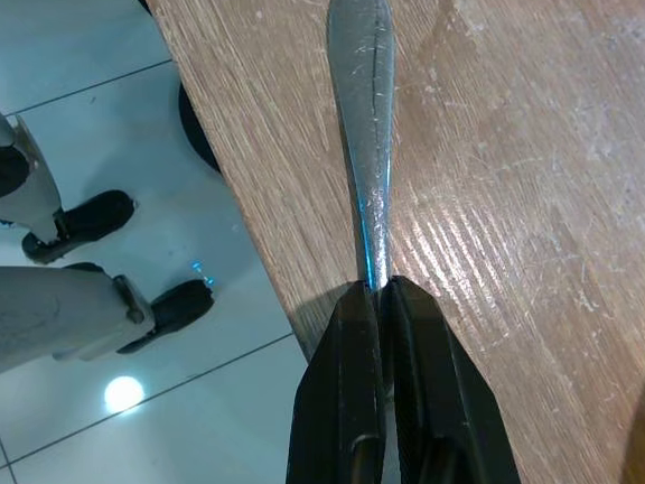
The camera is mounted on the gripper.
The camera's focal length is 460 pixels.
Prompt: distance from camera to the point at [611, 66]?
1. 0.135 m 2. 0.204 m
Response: 1

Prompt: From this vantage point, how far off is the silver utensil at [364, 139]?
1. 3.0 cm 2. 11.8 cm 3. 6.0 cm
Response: 2

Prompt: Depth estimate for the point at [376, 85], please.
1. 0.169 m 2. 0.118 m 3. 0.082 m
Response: 2

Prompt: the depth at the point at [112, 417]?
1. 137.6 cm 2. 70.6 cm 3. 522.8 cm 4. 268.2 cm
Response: 2

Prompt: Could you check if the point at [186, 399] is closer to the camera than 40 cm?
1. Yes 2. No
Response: 2

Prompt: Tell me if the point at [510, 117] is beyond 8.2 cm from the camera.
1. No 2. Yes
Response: 2

